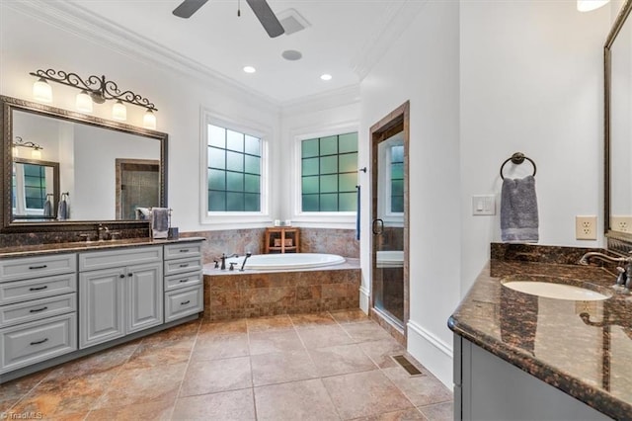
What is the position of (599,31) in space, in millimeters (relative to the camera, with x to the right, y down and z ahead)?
(1518, -958, 1592)

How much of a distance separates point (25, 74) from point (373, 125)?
3010 mm

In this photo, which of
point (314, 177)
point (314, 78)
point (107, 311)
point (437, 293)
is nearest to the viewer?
point (437, 293)

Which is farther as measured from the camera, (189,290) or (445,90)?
(189,290)

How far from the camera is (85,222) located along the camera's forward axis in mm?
2705

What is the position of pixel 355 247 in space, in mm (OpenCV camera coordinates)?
(535, 508, 4082)

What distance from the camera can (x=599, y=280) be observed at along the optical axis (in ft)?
3.99

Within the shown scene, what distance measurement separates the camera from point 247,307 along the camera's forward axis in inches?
124

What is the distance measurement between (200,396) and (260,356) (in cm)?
57

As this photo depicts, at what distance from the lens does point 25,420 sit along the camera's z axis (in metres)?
1.62

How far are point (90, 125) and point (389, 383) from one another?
10.9ft

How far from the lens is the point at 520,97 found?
1.68 m

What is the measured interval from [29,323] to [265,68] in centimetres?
319

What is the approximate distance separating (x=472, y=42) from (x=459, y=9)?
8.3 inches

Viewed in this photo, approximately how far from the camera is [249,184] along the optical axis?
4504 mm

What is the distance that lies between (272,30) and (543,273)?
7.26 feet

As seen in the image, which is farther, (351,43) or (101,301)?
(351,43)

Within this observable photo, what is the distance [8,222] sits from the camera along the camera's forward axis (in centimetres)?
226

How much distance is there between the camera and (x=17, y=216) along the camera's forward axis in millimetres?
2312

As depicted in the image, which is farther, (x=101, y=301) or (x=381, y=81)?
(x=381, y=81)

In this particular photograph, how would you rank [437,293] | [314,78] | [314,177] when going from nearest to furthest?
[437,293] → [314,78] → [314,177]

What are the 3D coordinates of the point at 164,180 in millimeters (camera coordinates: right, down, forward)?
(-1667, -331, 3273)

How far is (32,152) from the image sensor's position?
7.94 feet
